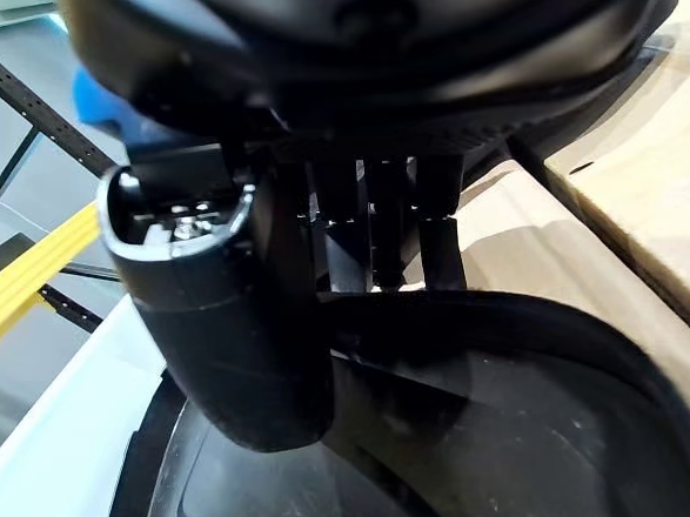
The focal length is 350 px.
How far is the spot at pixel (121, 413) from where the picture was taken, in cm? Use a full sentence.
The spot at pixel (121, 413) has a depth from the camera of 25.2 centimeters.
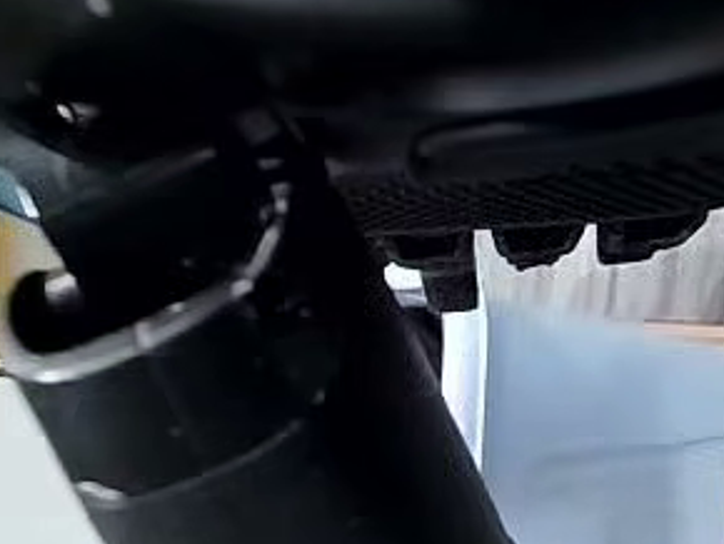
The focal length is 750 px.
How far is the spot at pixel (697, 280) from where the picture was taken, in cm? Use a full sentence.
The spot at pixel (697, 280) has a depth from the camera of 91.2 centimeters.
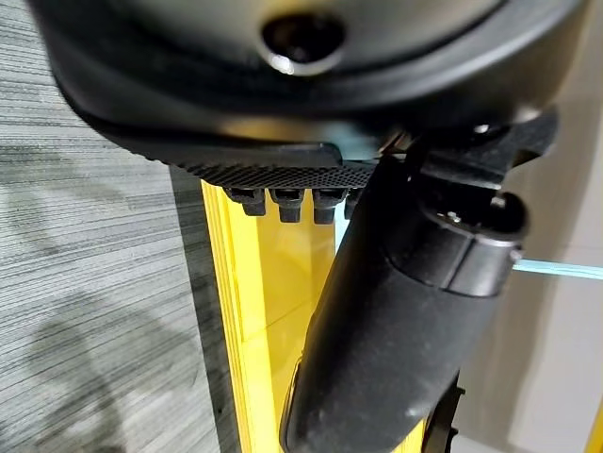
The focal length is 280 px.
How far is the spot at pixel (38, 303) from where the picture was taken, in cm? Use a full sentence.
The spot at pixel (38, 303) has a depth from the camera of 49.2 centimeters.
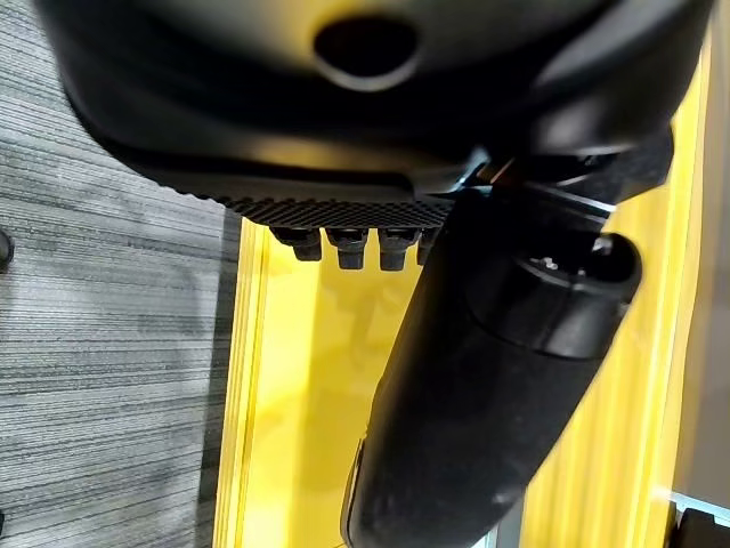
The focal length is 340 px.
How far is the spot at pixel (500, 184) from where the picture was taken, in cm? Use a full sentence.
The spot at pixel (500, 184) has a depth from the camera of 6.2 centimeters.
